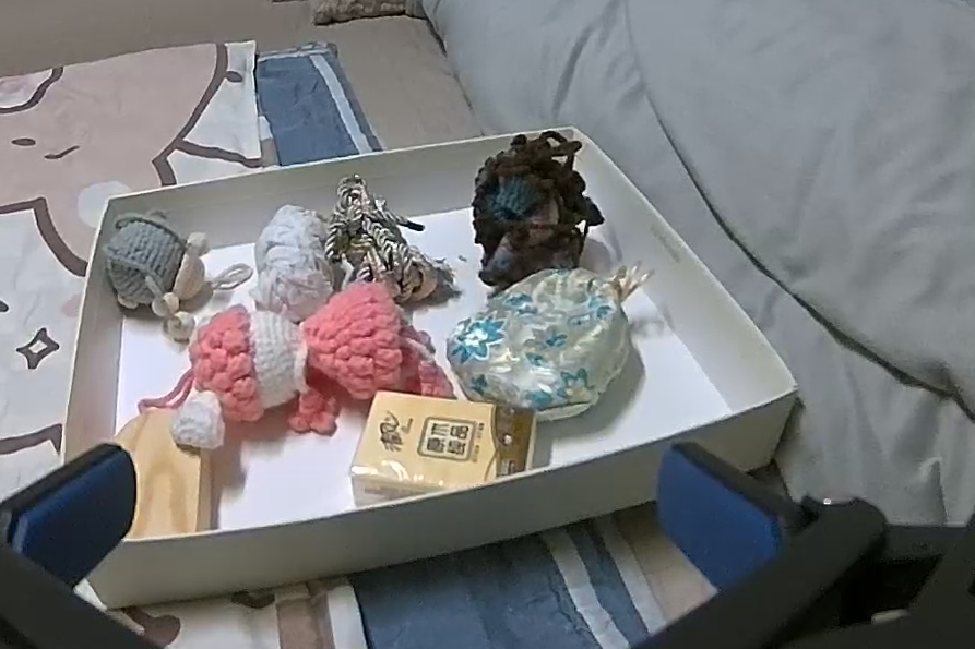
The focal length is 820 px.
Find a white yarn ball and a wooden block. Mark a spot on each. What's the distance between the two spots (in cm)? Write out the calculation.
White yarn ball: at (289, 263), depth ≈ 43.5 cm
Wooden block: at (169, 476), depth ≈ 33.8 cm
Offset across the image ≈ 10.1 cm
Depth offset = 43.5 − 33.8 = 9.7 cm
Total distance = √(offset across the image² + depth offset²) = √(10.1² + 9.7²) = 14.0 cm
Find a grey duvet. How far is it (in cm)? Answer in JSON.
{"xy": [877, 17], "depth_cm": 44.5}
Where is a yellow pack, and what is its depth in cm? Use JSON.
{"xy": [440, 437], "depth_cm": 34.6}
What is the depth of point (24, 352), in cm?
44.9
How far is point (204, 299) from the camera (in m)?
0.479
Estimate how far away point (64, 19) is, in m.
0.936
